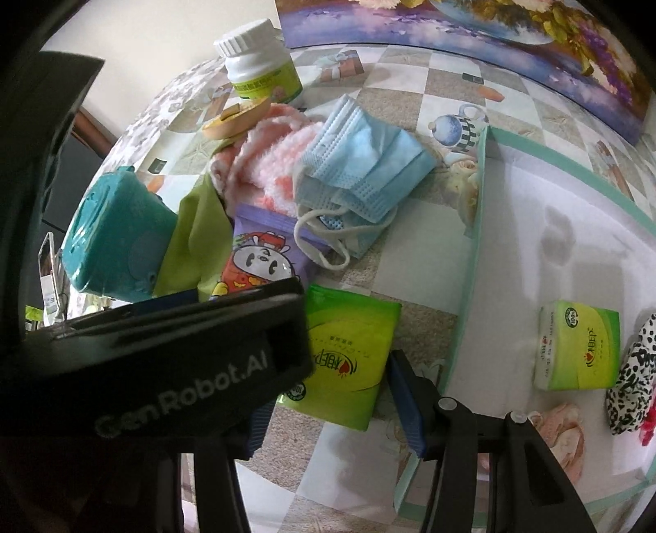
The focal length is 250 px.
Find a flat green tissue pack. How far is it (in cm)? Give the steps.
Position in the image: (347, 361)
Edge pixels: (321, 420), (356, 293)
Size in the image = sqrt((356 - 321)^2 + (420 - 293)^2) = 132 px
Real size ≈ 5.9 cm
Distance from the camera = focal length * real size / size in the image = 250 * 5.9 / 132 = 11.2 cm
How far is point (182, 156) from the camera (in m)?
0.219
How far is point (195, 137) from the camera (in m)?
0.223
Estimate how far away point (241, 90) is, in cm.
15.8
